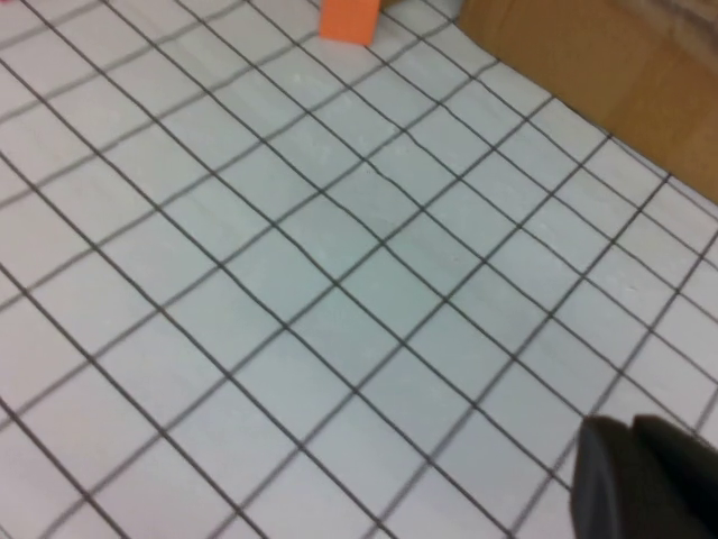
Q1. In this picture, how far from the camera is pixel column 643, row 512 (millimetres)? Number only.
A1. 84

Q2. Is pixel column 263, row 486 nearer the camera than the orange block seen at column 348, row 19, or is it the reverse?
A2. pixel column 263, row 486

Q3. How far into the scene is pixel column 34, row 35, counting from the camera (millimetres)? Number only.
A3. 412

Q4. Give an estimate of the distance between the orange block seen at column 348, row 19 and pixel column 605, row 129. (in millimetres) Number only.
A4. 196

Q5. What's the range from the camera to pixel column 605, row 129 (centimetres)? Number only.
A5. 48.7

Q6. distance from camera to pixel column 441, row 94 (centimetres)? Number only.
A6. 46.9

